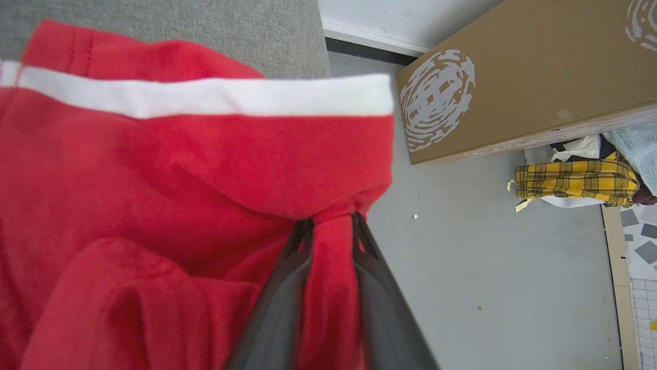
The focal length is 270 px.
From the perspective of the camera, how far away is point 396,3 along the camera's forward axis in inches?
19.07

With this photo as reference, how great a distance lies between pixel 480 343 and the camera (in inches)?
26.63

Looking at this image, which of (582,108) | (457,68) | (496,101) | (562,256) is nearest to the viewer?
(582,108)

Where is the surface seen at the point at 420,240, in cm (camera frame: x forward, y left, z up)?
(63.7, -21.4, -13.0)

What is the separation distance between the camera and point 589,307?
3.161ft

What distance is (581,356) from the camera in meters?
0.89

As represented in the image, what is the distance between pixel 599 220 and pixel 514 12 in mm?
1172

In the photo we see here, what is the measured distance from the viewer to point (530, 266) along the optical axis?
82.3 centimetres

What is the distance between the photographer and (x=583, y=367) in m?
0.89

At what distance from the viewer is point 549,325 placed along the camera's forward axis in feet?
2.73

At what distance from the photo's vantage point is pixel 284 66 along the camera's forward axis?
166 millimetres

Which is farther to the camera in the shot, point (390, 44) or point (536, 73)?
point (390, 44)

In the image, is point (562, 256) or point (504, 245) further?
point (562, 256)

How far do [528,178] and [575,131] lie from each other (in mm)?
392

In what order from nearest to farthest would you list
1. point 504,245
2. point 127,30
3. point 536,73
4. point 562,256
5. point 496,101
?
point 127,30, point 536,73, point 496,101, point 504,245, point 562,256

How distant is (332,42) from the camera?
1.938ft

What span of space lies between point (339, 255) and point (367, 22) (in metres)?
0.57

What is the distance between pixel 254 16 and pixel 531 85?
1.517 feet

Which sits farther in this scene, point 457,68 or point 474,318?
point 474,318

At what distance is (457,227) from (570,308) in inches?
24.62

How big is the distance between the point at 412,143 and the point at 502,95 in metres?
0.22

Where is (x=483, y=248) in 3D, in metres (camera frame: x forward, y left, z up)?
(0.734, -0.421, -0.172)

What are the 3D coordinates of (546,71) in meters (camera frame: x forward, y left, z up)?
(0.404, -0.336, 0.175)
